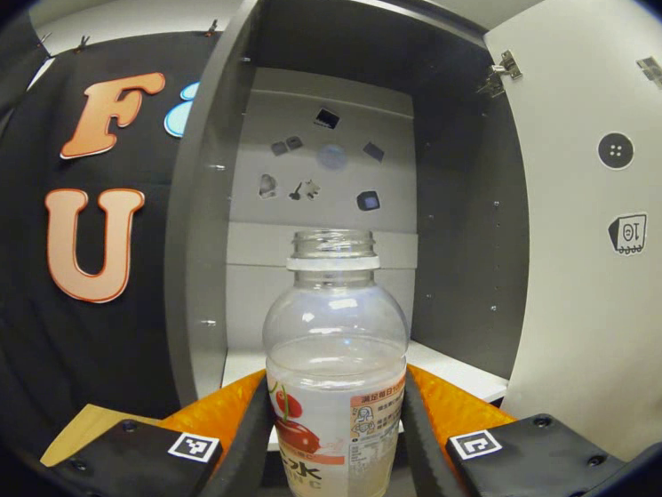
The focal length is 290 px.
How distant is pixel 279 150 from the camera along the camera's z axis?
0.473 metres

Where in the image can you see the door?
(620, 228)

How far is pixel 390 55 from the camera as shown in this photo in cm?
40.1

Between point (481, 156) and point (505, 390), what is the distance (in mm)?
372

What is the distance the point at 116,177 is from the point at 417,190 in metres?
0.700

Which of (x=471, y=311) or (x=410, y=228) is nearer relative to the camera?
(x=471, y=311)

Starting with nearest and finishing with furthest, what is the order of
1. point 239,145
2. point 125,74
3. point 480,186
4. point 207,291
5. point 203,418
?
point 203,418, point 207,291, point 480,186, point 239,145, point 125,74

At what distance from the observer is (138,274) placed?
537 millimetres

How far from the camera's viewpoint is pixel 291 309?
0.106 m

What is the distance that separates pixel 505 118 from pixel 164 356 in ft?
2.774

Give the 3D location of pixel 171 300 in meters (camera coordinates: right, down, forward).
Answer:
(-0.101, 0.038, 0.158)

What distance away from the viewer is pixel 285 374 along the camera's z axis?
99mm

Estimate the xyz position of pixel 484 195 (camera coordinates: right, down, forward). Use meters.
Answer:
(0.223, -0.086, 0.363)

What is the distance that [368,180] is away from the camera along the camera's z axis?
0.519 metres

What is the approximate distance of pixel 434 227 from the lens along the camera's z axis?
1.594ft

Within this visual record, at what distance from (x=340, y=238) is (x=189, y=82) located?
83.5cm

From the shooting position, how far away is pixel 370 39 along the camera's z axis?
354mm

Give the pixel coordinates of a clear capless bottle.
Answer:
(336, 379)

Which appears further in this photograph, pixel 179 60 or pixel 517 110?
pixel 179 60
